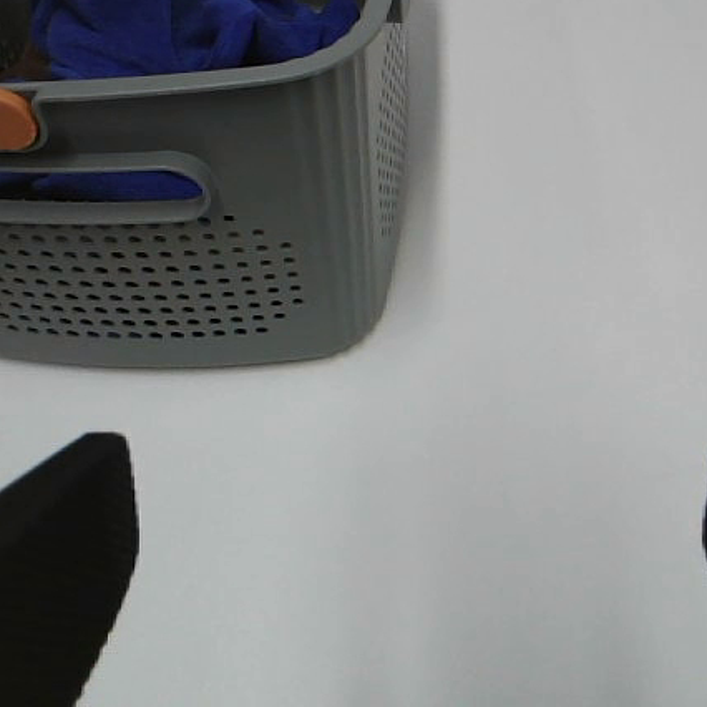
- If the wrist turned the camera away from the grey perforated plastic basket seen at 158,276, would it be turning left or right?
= right
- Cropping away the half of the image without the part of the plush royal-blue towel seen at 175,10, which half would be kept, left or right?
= left
